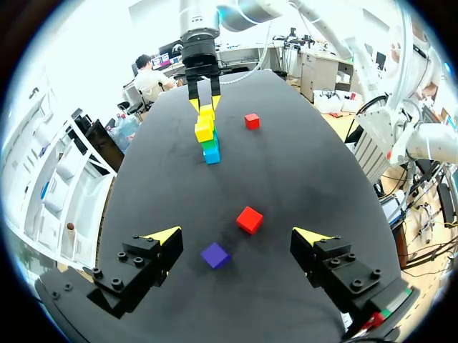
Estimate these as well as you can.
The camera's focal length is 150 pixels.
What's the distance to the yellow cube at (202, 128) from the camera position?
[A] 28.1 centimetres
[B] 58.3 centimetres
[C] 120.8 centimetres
A
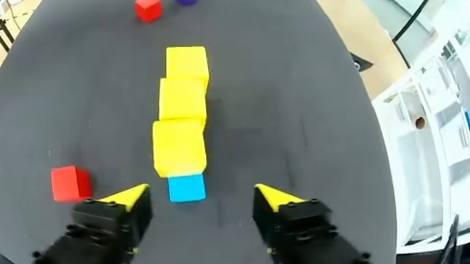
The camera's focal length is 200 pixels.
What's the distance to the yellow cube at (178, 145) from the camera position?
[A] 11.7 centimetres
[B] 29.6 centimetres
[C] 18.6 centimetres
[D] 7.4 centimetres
A
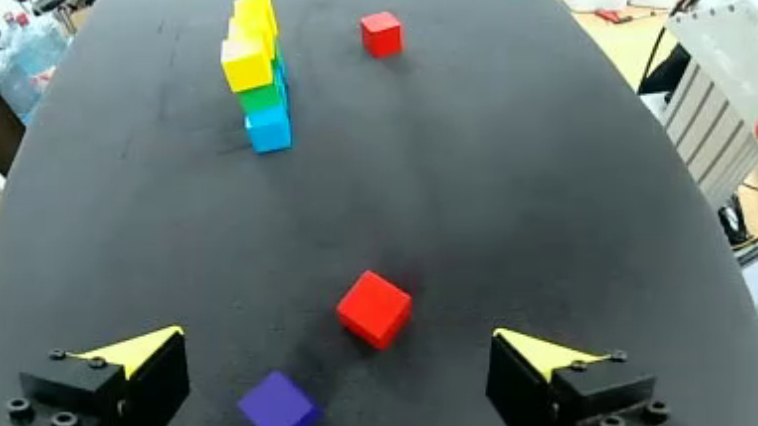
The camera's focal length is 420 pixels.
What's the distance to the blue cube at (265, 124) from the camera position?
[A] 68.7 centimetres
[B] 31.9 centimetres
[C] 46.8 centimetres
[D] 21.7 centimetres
B
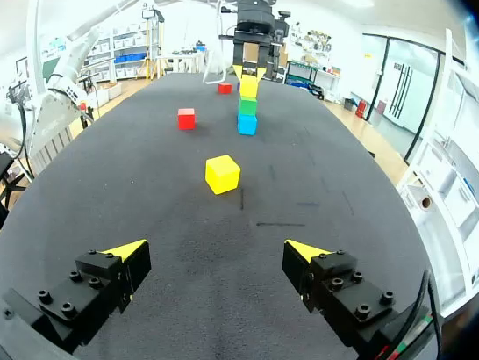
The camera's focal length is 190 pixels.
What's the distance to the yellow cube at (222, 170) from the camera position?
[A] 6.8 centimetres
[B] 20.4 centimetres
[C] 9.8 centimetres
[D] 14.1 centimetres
B
